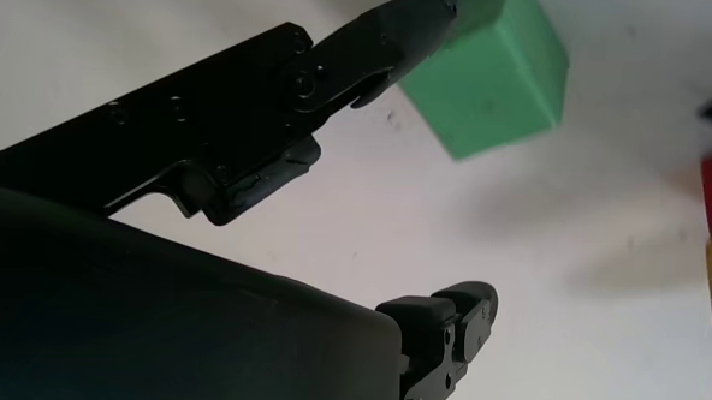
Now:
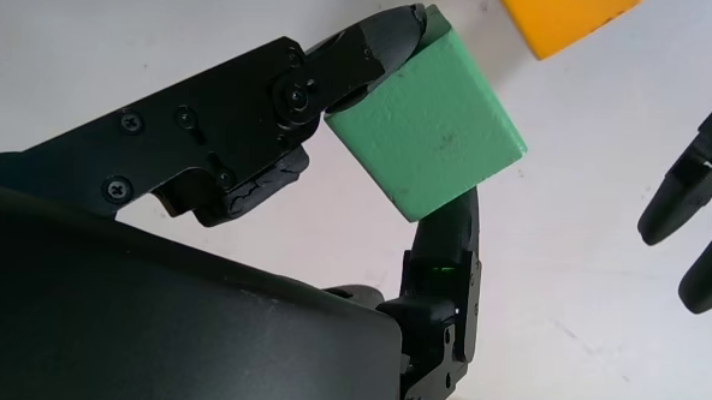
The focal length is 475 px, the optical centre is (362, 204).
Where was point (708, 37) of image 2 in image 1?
out of view
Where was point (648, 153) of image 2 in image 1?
out of view
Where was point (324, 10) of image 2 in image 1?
[499, 182]
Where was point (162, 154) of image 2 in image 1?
on the gripper
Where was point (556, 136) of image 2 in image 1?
[708, 353]
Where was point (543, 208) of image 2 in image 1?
[658, 395]
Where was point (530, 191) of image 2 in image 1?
[652, 379]
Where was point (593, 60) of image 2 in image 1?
out of view
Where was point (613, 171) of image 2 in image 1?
out of view
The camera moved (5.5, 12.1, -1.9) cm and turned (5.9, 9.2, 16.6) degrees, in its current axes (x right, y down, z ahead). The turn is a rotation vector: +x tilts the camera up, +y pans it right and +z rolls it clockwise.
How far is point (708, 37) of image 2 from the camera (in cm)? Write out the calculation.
Same point in image 1: out of view, so can't triangulate
Estimated depth ≈ 29.6 cm
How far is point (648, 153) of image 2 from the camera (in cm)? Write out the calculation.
Same point in image 1: out of view, so can't triangulate
Estimated depth ≈ 36.1 cm
